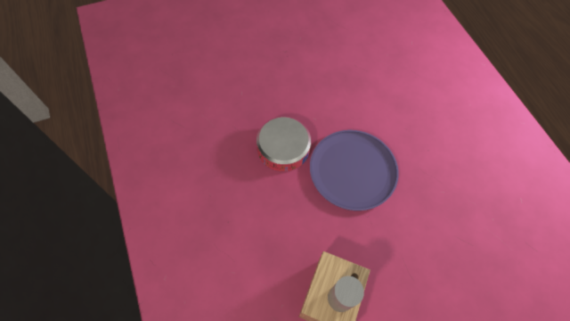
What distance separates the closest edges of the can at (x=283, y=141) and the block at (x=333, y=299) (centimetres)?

14

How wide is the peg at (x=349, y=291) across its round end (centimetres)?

3

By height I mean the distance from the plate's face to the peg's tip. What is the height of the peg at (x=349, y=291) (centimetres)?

6

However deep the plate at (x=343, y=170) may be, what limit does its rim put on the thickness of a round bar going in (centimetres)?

13

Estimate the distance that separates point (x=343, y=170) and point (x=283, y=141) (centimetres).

11

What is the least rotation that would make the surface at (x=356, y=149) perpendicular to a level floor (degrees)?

90

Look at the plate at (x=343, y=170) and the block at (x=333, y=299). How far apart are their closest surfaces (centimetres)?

8

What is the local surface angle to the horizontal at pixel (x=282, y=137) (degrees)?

0

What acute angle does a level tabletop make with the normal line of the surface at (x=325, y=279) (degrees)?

90

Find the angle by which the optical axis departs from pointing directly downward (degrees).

26

